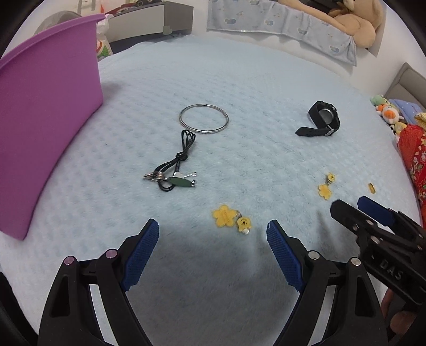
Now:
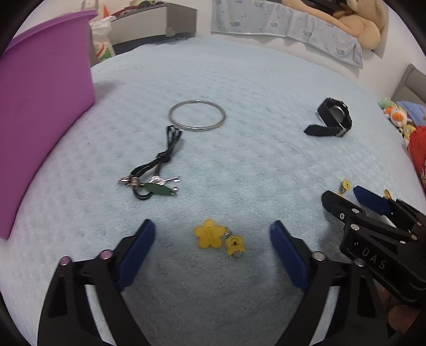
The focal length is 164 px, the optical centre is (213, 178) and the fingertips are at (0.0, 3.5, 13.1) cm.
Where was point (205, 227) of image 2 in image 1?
[221, 210]
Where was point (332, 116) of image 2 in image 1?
[321, 118]
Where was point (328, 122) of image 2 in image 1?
[317, 123]
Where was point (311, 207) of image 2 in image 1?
[302, 194]
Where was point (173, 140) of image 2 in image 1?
[188, 142]
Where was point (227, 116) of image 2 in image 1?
[230, 119]
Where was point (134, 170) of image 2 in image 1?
[157, 167]
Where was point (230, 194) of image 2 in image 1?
[238, 186]
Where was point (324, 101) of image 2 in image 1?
[315, 104]
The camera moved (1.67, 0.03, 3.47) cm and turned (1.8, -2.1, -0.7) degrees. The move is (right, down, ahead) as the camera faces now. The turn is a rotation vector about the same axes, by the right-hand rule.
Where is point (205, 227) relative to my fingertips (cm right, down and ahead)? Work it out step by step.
Match in image 1: (221, 210)
Lens distortion: small
Without the rotation = (221, 210) rotated by (-1.8, 2.1, 0.7) degrees = (227, 216)
Shift in x = 227 - 205 = 22 px
Pixels from centre = 227 - 213 = 14 px
Depth = (focal length × move right - pixels from centre × move ahead) / shift = (164 × 1.67 - 14 × 3.47) / 22 = (273.88 - 48.58) / 22 = 225.3 / 22 = 10.2 cm
Right of the camera ≈ -0.5 cm
Down from the camera ≈ 3.2 cm
Offset = (right, down, depth) - fingertips = (-0.5, 3.2, 10.2) - (0.0, 3.5, 13.1) = (-0.5, -0.3, -2.9) cm
Between the fingers? maybe
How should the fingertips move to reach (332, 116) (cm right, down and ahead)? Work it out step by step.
Match in image 1: (321, 118)
Lens distortion: too large to triangulate
Depth ≈ 19.5 cm
Right of the camera ≈ 18.9 cm
Down from the camera ≈ -9.7 cm
Offset = (right, down, depth) - fingertips = (18.9, -9.7, 19.5) - (0.0, 3.5, 13.1) = (18.9, -13.2, 6.4) cm
Between the fingers? no
